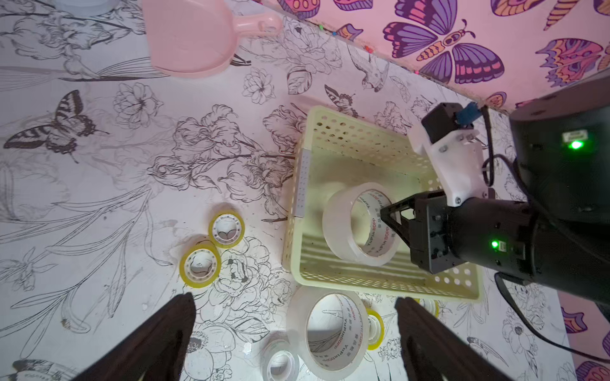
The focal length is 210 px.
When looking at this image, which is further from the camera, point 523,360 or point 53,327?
point 523,360

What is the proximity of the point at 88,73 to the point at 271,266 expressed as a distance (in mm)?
341

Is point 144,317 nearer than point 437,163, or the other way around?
point 437,163

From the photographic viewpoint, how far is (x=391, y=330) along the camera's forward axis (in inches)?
13.35

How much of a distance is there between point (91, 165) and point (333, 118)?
0.307 m

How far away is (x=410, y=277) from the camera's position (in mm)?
367

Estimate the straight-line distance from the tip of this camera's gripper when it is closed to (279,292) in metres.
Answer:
0.218

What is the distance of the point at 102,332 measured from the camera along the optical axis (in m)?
0.225

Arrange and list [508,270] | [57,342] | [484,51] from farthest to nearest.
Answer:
[484,51] → [57,342] → [508,270]

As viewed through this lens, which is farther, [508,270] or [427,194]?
[427,194]

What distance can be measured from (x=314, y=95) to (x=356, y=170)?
15.1 cm

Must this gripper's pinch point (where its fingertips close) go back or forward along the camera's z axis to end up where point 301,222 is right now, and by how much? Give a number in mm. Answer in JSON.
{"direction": "forward", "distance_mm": 146}

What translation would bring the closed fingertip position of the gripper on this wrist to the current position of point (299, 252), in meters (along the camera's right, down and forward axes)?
(0.005, 0.016, 0.137)

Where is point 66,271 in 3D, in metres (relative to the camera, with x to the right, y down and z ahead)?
(-0.241, 0.085, 0.226)

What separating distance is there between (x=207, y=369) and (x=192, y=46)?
41.6 centimetres

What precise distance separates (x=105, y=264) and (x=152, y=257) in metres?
0.046

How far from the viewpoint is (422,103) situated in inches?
19.39

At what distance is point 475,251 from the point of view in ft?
0.594

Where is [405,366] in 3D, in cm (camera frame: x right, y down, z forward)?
(4.8, 7.2, 9.1)

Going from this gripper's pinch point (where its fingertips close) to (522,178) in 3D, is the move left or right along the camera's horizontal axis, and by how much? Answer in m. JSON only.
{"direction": "right", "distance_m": 0.157}

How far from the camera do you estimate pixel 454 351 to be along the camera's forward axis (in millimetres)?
68

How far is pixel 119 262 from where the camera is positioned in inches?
9.57

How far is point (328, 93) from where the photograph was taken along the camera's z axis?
40.7 cm

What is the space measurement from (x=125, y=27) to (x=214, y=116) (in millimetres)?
171

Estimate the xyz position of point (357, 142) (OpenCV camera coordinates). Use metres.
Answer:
(0.101, -0.067, 0.345)

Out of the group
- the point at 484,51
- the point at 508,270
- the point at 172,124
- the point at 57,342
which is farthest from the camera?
the point at 484,51

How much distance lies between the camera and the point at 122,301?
0.236 m
